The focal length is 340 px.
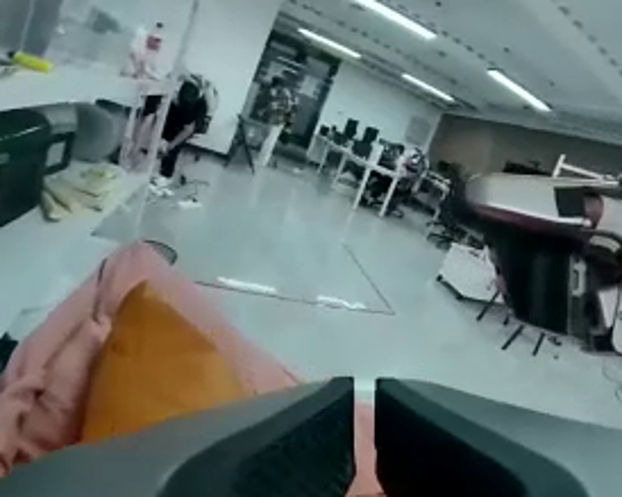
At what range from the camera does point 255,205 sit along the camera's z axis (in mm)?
3575

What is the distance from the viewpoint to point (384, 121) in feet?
15.710

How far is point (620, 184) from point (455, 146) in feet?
16.577

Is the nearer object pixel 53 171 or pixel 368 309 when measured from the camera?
pixel 53 171

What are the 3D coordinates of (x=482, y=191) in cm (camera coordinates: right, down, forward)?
(10.8, -3.5, 19.8)

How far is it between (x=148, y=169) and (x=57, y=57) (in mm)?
984

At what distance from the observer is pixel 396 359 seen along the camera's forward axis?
1928 millimetres

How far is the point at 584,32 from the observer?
2.211 metres

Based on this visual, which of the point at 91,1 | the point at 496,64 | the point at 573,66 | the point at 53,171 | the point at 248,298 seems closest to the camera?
the point at 91,1

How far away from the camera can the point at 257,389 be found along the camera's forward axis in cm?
50.4

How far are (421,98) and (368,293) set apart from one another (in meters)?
3.515

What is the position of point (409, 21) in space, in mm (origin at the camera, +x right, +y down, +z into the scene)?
(1002, -2427, 3084)

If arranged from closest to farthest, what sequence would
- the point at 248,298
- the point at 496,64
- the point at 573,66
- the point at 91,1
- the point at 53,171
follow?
the point at 91,1
the point at 53,171
the point at 248,298
the point at 573,66
the point at 496,64

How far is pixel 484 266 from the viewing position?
2.947m

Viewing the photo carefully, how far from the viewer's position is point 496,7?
2599 mm

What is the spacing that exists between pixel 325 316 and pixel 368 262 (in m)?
1.161

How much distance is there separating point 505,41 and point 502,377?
3.687 meters

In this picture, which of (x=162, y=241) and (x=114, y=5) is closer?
(x=114, y=5)

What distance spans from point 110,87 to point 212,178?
321.8 cm

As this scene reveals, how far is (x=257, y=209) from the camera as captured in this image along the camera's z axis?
3.449 m

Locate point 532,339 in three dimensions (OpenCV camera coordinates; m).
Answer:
(1.963, 0.866, 2.676)

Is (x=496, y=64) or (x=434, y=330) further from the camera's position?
(x=496, y=64)

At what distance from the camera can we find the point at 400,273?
315.5cm
